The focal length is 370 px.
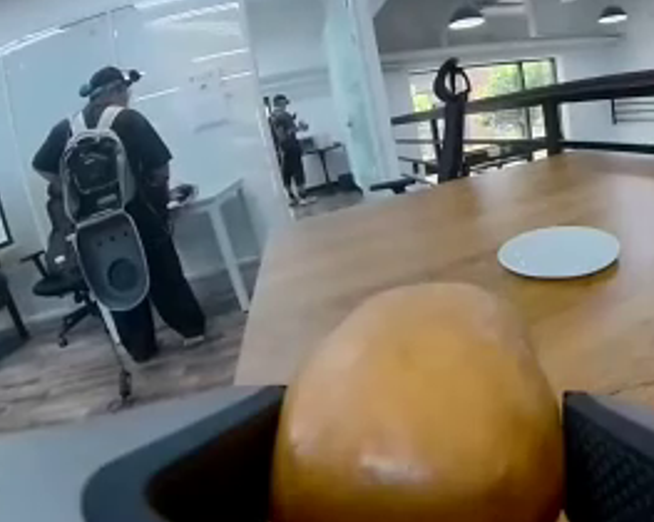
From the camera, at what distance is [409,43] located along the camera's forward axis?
5.236 m

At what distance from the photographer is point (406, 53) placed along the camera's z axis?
527.2 cm

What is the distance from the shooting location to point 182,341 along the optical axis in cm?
226.2

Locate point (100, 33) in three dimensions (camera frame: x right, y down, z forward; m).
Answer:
(-2.022, -1.818, 2.748)

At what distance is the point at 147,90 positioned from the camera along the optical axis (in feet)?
9.601

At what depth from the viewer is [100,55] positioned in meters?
2.810

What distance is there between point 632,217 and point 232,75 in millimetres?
3163

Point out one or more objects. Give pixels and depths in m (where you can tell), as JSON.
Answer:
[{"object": "backpack", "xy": [108, 215], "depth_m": 1.713}, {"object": "round golden-brown bun", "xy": [419, 456]}, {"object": "plate", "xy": [560, 252], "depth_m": 0.409}]

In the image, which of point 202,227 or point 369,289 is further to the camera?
point 202,227

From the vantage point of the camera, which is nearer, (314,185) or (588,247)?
(588,247)

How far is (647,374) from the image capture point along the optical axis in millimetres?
213

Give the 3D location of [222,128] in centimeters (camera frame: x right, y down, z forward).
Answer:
(-90.1, -108.1, 305.2)

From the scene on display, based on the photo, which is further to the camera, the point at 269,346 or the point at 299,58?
the point at 299,58

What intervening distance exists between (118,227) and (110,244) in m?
0.089

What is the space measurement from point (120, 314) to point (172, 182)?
56.81 inches

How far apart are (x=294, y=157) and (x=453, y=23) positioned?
9.764ft

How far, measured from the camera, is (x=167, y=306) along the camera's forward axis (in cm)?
210.0

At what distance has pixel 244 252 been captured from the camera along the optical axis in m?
3.262
